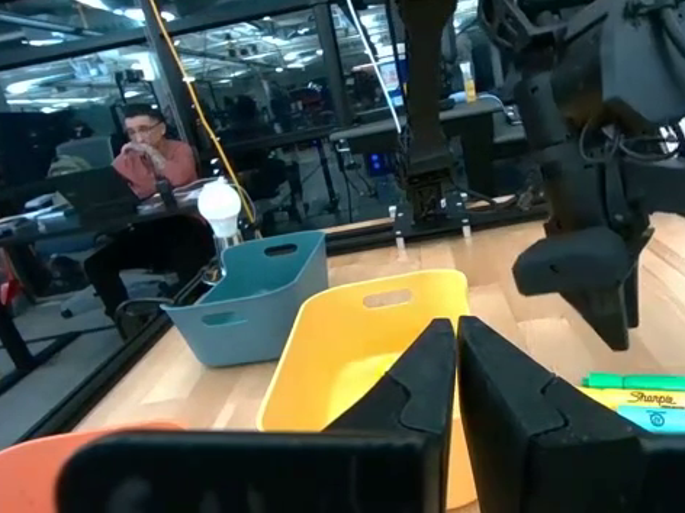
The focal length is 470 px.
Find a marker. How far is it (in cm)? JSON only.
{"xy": [675, 383], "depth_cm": 32.8}
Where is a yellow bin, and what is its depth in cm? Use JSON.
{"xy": [362, 319], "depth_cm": 43.9}
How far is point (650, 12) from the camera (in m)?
0.258
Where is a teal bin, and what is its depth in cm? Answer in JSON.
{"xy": [237, 325], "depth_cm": 46.2}
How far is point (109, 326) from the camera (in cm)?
291.4
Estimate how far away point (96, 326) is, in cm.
295.9
